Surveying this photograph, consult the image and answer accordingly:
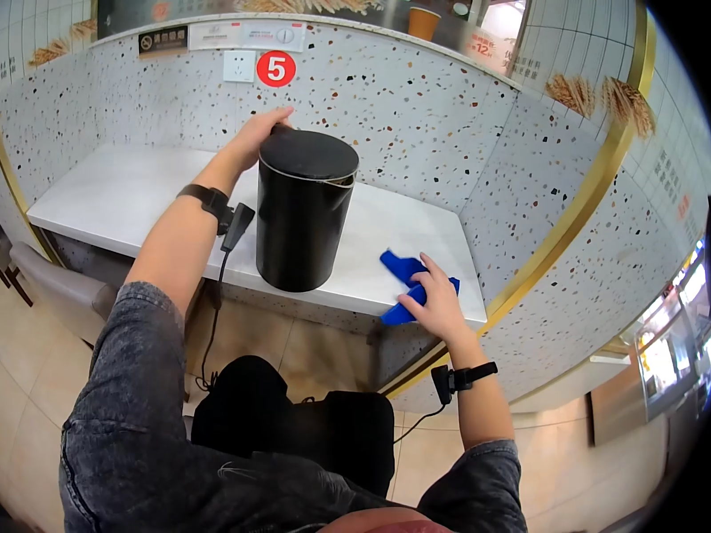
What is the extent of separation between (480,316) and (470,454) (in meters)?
0.283

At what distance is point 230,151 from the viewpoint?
1.046ft

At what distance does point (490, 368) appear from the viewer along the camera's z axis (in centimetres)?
40.3

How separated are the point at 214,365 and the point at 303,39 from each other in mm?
1193

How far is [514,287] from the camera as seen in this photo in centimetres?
46.3

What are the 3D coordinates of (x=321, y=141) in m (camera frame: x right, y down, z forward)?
(-0.041, -0.168, 0.340)

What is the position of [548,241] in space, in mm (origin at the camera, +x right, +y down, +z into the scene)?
(344, -41, 392)

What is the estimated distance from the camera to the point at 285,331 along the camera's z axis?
1278 mm

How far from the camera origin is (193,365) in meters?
0.973

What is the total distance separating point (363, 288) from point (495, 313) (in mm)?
288

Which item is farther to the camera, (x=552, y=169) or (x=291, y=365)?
(x=291, y=365)

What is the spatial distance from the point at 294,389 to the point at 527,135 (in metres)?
1.196

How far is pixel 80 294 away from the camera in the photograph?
1.039 feet

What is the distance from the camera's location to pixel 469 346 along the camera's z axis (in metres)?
0.420

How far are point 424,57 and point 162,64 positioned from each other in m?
0.697

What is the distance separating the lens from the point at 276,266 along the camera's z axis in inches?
16.90

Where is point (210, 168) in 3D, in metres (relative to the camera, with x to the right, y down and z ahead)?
(-0.187, -0.131, 0.308)

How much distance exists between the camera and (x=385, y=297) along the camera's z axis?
1.617 ft

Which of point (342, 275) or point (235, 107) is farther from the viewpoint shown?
point (235, 107)

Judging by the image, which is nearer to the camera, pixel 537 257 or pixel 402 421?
pixel 537 257

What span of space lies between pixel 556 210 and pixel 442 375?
0.352 m

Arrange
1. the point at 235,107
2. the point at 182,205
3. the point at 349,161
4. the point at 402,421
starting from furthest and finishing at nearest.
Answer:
the point at 402,421 > the point at 235,107 > the point at 349,161 > the point at 182,205

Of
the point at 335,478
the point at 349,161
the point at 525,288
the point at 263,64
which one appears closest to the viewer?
the point at 349,161
